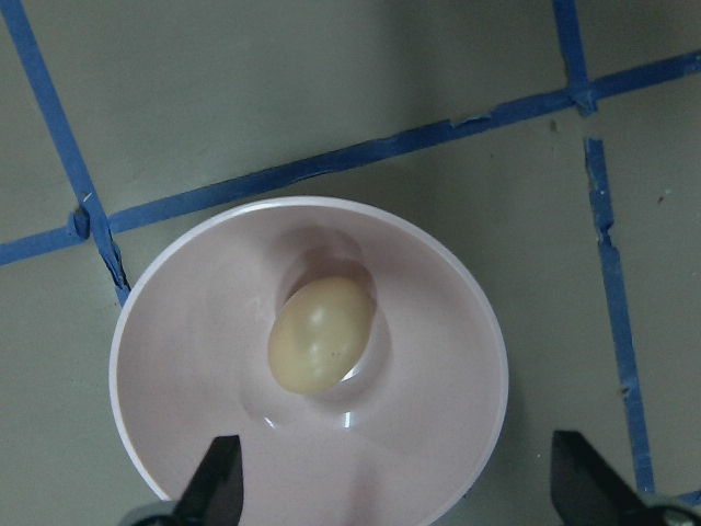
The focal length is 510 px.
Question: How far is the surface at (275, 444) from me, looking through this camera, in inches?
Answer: 9.6

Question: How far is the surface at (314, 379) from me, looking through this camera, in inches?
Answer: 8.6

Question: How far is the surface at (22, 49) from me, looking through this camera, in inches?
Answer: 8.9

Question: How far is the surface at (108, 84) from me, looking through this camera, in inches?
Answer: 9.0

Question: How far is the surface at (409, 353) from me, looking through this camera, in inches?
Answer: 9.5

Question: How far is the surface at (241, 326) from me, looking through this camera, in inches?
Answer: 9.7

